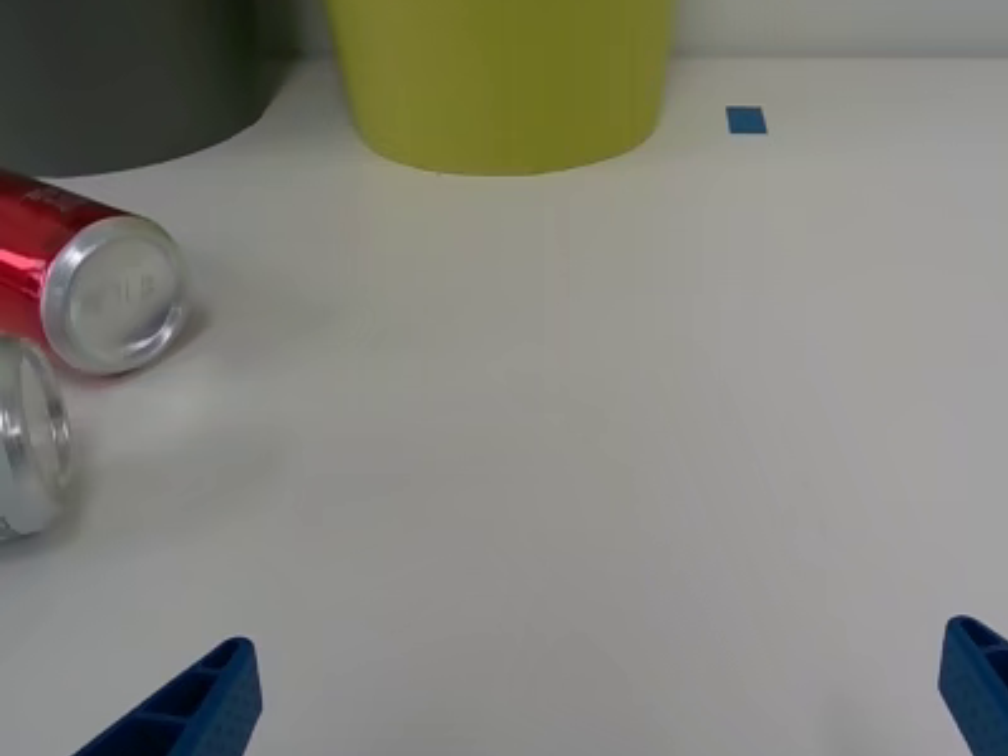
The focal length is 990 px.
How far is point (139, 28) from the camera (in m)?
0.430
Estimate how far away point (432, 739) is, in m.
0.214
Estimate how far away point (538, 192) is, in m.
0.440
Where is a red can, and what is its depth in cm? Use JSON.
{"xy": [94, 286], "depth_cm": 30.0}
